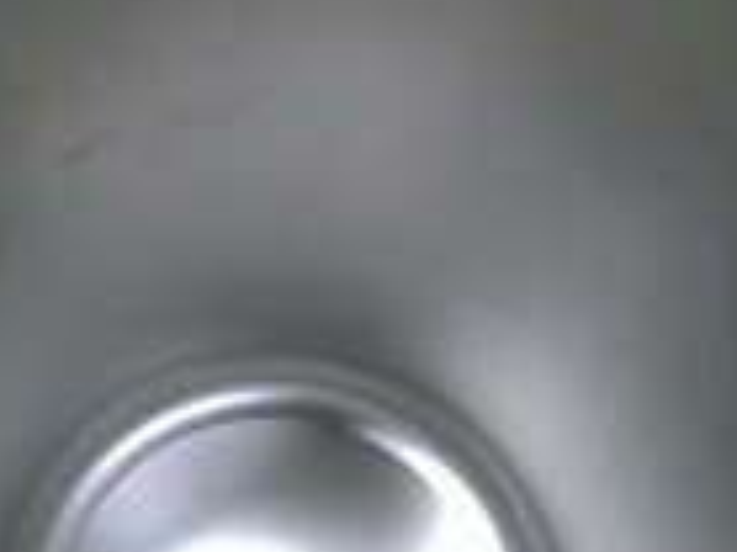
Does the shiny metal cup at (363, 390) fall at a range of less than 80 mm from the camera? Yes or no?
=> No
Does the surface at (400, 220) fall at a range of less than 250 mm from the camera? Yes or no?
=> Yes
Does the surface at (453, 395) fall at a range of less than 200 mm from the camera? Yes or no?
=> Yes
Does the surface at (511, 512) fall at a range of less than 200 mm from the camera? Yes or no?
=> Yes
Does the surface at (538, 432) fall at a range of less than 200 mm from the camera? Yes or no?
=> Yes
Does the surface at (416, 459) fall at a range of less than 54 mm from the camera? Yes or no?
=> No
